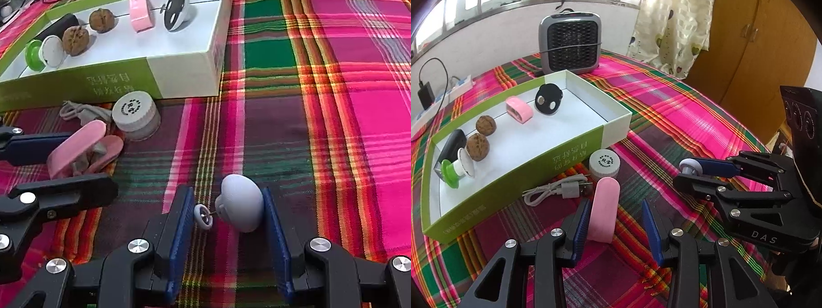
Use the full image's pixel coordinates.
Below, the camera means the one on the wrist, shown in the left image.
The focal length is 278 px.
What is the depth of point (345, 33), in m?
0.205
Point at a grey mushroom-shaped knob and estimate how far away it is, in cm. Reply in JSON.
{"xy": [242, 209], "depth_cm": 10.5}
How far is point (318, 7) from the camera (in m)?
0.237
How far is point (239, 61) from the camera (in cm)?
19.8
